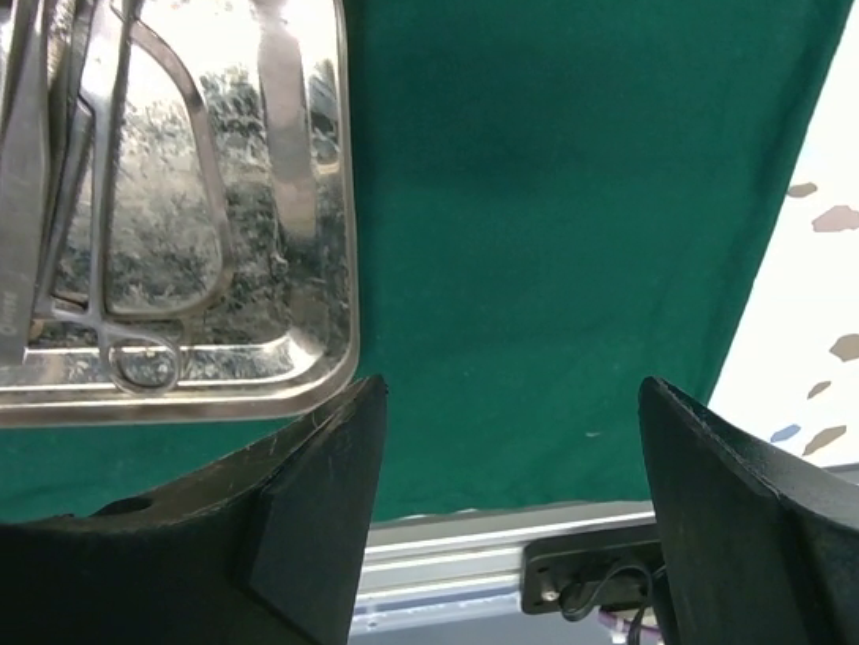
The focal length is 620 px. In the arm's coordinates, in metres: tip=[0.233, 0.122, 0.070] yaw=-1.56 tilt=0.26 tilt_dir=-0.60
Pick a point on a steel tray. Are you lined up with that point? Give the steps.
Steel tray: at (232, 256)
Where the gripper would land: (484, 257)
Error right in the picture ≈ -0.074 m
Error up in the picture ≈ 0.009 m
Picture right, in the arm's axes = (cos(yaw), sin(yaw)) = (cos(-1.56), sin(-1.56)) = (0.011, -1.000)
Picture up, in the arm's axes = (-sin(yaw), cos(yaw)) = (1.000, 0.011)
Move = error right × picture right + error up × picture up = -0.074 × (0.011, -1.000) + 0.009 × (1.000, 0.011) = (0.008, 0.074) m
Target = tip + move = (0.233, 0.122) + (0.008, 0.074) = (0.241, 0.196) m
Distance to move = √(0.008² + 0.074²) = 0.074 m
Lined up (within 0.02 m)? 0.074 ≥ 0.02, so no
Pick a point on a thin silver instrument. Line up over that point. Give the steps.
Thin silver instrument: at (97, 117)
Where the gripper would land: (484, 257)
Error right in the picture ≈ -0.092 m
Error up in the picture ≈ 0.053 m
Picture right, in the arm's axes = (cos(yaw), sin(yaw)) = (cos(-1.56), sin(-1.56)) = (0.011, -1.000)
Picture up, in the arm's axes = (-sin(yaw), cos(yaw)) = (1.000, 0.011)
Move = error right × picture right + error up × picture up = -0.092 × (0.011, -1.000) + 0.053 × (1.000, 0.011) = (0.052, 0.093) m
Target = tip + move = (0.233, 0.122) + (0.052, 0.093) = (0.285, 0.215) m
Distance to move = √(0.052² + 0.093²) = 0.107 m
Lined up before the move (within 0.02 m)? 0.107 ≥ 0.02, so no
